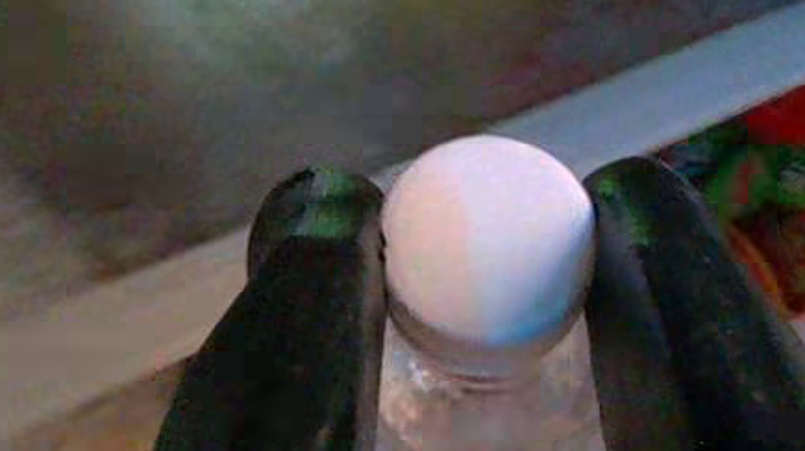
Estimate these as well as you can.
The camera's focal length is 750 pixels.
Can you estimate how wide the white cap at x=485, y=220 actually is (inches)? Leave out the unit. 0.9
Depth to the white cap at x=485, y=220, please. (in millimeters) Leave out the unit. 87
